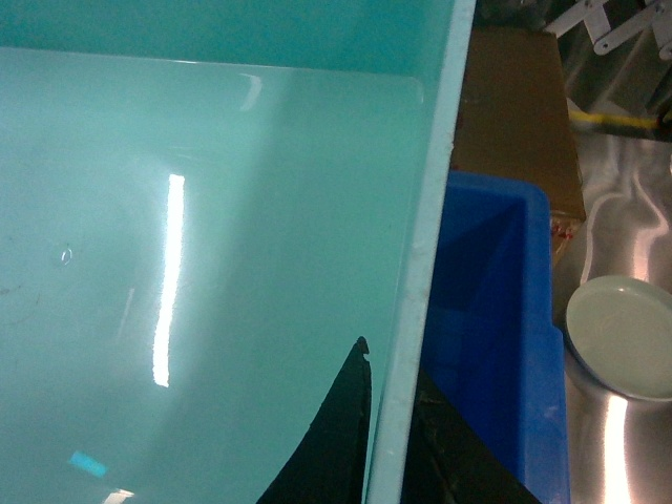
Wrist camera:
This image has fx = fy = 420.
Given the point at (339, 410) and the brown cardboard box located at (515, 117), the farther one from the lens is the brown cardboard box located at (515, 117).
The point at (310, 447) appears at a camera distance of three inches.
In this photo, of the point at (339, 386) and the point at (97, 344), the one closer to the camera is the point at (339, 386).
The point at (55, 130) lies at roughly eight inches from the camera.
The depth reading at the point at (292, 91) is seven inches.
